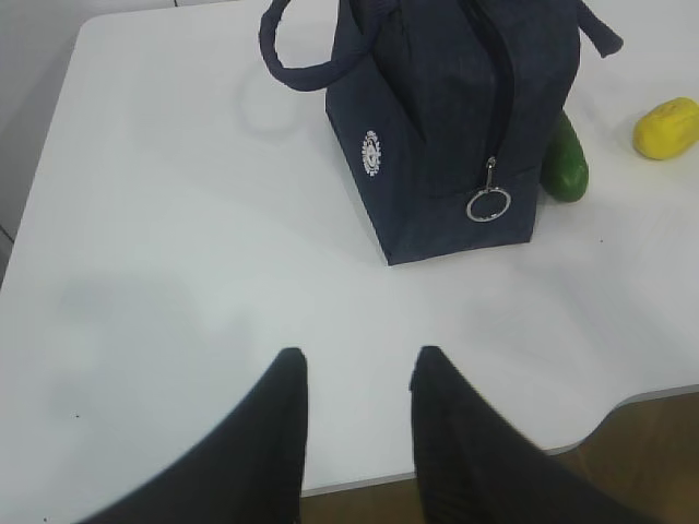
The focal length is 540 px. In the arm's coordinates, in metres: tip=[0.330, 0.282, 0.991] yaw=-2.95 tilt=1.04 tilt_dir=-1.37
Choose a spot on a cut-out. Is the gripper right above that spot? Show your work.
Cut-out: pixel (634, 400)
Where the gripper would land: below the picture
Offset right in the picture: about 0.194 m
Offset up in the picture: about 0.103 m
Picture right, in the arm's axes = (cos(yaw), sin(yaw)) = (cos(-2.95), sin(-2.95)) = (-0.982, -0.190)
Picture up, in the arm's axes = (-sin(yaw), cos(yaw)) = (0.190, -0.982)
Move = offset right * picture right + offset up * picture up = 0.194 * (-0.982, -0.190) + 0.103 * (0.190, -0.982) = (-0.171, -0.138) m
Goal = tip + move = (0.330, 0.282) + (-0.171, -0.138) = (0.159, 0.144) m
Distance to move = sqrt((-0.171)^2 + (-0.138)^2) = 0.220 m
Lined up (within 0.02 m)? 0.220 >= 0.02, so no
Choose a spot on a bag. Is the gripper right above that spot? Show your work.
Bag: pixel (437, 108)
Where the gripper would land: below the picture
Offset right in the picture: about 0.049 m
Offset up in the picture: about 0.220 m
Picture right, in the arm's axes = (cos(yaw), sin(yaw)) = (cos(-2.95), sin(-2.95)) = (-0.982, -0.190)
Picture up, in the arm's axes = (-sin(yaw), cos(yaw)) = (0.190, -0.982)
Move = offset right * picture right + offset up * picture up = 0.049 * (-0.982, -0.190) + 0.220 * (0.190, -0.982) = (-0.006, -0.225) m
Goal = tip + move = (0.330, 0.282) + (-0.006, -0.225) = (0.324, 0.057) m
Distance to move = sqrt((-0.006)^2 + (-0.225)^2) = 0.225 m
Lined up (within 0.02 m)? 0.225 >= 0.02, so no
